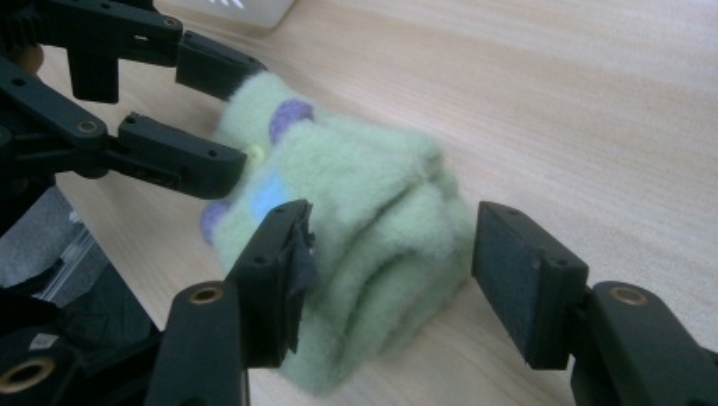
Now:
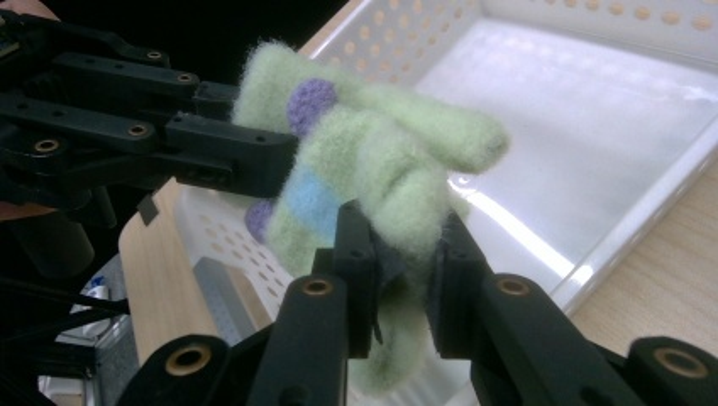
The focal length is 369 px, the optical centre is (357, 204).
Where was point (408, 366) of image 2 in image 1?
moved
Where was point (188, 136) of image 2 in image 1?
moved
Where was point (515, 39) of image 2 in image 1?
out of view
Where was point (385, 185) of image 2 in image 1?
moved
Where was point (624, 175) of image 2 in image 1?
out of view
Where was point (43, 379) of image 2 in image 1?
out of view
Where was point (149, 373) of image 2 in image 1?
on the gripper
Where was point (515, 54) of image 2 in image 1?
out of view
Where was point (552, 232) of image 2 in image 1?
out of view
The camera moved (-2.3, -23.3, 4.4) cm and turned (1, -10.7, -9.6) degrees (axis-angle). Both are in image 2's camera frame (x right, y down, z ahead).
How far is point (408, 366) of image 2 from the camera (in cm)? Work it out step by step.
In image 1: it moved, so can't triangulate
Depth by eye ≈ 9.1 cm
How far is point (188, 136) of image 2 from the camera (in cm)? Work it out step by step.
In image 1: it moved, so can't triangulate
Depth by eye ≈ 11.5 cm
